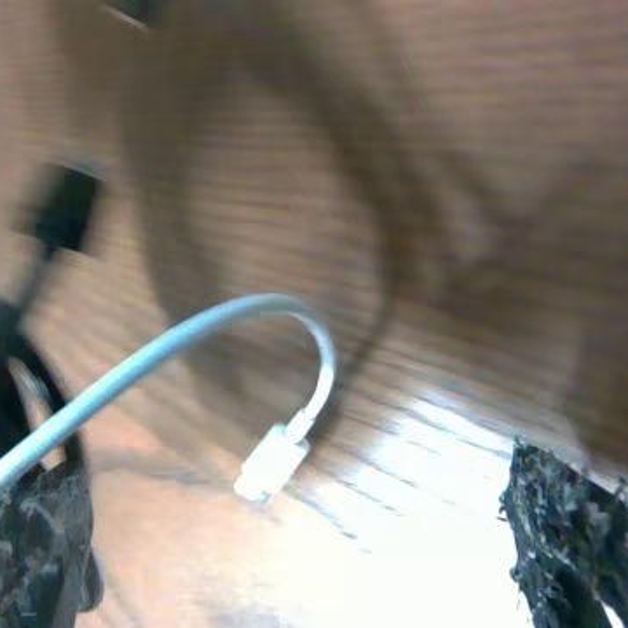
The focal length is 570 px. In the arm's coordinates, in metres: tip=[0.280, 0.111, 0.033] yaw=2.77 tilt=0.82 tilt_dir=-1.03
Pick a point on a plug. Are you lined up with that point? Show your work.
Plug: pixel (274, 461)
Going straight down, the gripper lands at: (410, 470)
Offset right in the picture ≈ -0.042 m
Offset up in the picture ≈ -0.005 m
Picture right, in the arm's axes = (cos(yaw), sin(yaw)) = (cos(2.77), sin(2.77)) = (-0.932, 0.363)
Picture up, in the arm's axes = (-sin(yaw), cos(yaw)) = (-0.363, -0.932)
Move = offset right * picture right + offset up * picture up = -0.042 * (-0.932, 0.363) + (-0.005) * (-0.363, -0.932) = (0.041, -0.011) m
Target = tip + move = (0.280, 0.111) + (0.041, -0.011) = (0.321, 0.100) m
Length of the move = sqrt(0.041^2 + (-0.011)^2) = 0.042 m
Lined up (within 0.02 m)? 0.042 >= 0.02, so no
